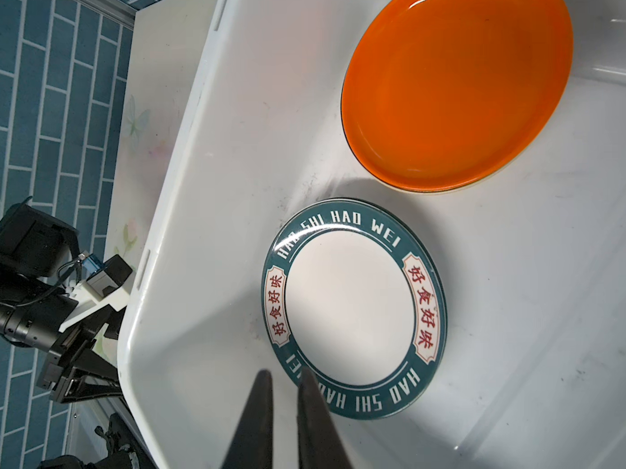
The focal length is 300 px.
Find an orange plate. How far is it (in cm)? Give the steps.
Pixel: (457, 74)
Edges: (387, 4), (528, 145)
Size in pixels = √((528 − 387)² + (145 − 4)²) = 199 px
True size ≈ 14.9 cm
Depth = focal length × true size / size in pixels = 300 × 14.9 / 199 = 22.5 cm
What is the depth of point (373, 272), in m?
0.282
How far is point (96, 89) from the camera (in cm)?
65.4
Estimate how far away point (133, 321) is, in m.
0.266
